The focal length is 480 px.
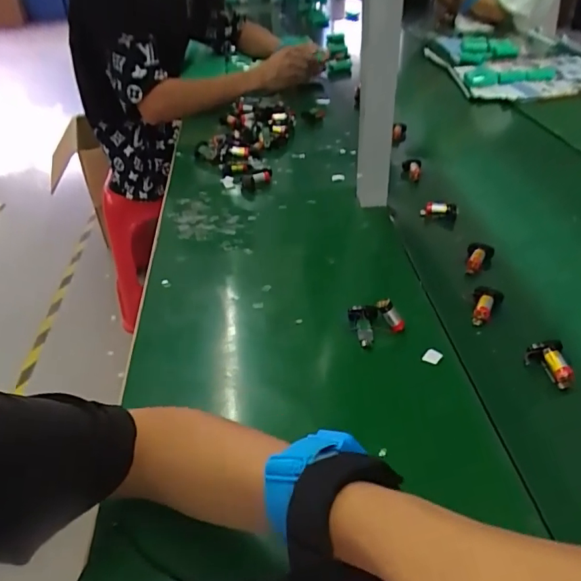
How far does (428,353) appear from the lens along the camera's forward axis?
50.5cm

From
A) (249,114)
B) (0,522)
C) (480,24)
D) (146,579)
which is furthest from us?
(480,24)

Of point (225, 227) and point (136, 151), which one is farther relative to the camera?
point (136, 151)

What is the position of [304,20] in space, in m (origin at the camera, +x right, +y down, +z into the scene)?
(0.069, -1.330, 2.357)

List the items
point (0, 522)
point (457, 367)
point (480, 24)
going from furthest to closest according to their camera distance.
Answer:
point (480, 24) → point (457, 367) → point (0, 522)

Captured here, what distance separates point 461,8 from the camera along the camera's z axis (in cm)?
179.5

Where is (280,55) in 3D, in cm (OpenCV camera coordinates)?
(-2.1, -52.2, 106.5)

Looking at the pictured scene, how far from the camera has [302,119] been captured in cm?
102.3

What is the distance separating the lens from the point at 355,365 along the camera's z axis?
1.665 ft

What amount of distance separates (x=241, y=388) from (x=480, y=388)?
0.832 feet

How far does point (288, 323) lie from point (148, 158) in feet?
2.83

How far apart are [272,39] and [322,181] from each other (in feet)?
2.03

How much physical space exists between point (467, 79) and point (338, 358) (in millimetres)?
1043

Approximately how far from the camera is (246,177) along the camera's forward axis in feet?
2.62

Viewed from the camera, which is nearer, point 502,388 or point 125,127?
point 502,388

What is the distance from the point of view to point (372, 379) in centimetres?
50.1

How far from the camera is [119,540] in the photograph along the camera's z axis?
320 mm

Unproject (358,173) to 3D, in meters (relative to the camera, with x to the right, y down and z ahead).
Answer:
(0.116, -0.200, 0.818)

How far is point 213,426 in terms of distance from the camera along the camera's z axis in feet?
0.99

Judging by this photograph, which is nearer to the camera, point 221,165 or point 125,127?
point 221,165

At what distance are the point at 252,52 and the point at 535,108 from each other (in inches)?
30.25

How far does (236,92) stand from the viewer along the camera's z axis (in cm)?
109.3

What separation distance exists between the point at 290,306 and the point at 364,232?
18.7 cm
